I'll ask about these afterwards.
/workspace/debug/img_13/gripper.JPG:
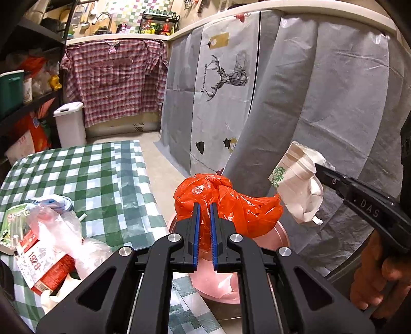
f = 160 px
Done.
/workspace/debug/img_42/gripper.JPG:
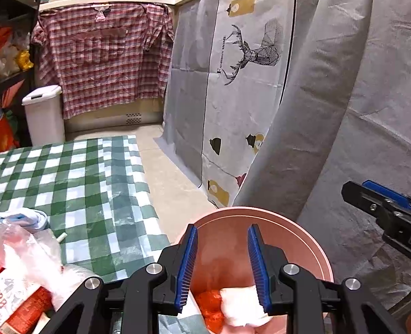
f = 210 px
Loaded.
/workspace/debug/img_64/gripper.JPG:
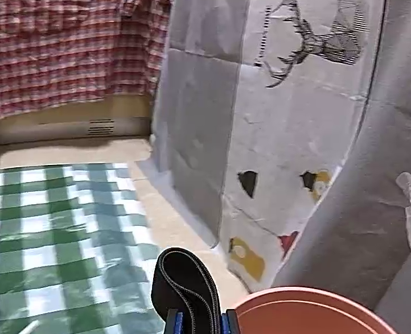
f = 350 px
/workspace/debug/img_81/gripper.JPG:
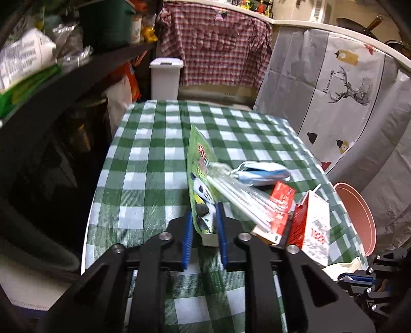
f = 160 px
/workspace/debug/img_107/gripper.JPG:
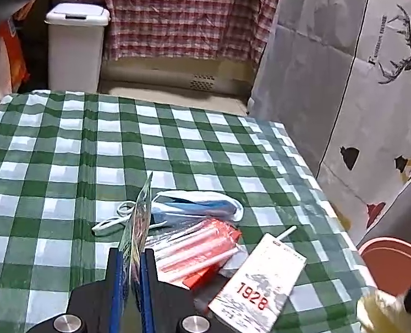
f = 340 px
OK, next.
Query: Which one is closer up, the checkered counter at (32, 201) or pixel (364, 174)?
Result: the checkered counter at (32, 201)
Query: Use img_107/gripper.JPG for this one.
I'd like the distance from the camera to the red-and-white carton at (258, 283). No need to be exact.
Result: roughly 253 mm
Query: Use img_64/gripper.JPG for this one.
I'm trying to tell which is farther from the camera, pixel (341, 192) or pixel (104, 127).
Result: pixel (104, 127)
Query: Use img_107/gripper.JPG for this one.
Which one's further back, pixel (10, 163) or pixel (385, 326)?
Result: pixel (10, 163)
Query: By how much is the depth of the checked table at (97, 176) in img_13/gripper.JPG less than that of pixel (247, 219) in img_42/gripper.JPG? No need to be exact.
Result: 80 mm
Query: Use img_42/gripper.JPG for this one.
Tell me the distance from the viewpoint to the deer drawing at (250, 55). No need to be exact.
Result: roughly 473 mm
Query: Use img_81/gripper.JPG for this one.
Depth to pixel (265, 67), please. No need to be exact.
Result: roughly 952 mm
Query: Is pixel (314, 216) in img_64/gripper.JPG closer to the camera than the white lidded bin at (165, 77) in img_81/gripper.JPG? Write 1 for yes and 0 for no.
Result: 1
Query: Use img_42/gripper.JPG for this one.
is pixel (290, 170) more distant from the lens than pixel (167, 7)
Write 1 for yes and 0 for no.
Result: 0
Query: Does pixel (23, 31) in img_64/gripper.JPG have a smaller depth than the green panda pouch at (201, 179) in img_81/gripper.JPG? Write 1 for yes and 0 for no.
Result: 0
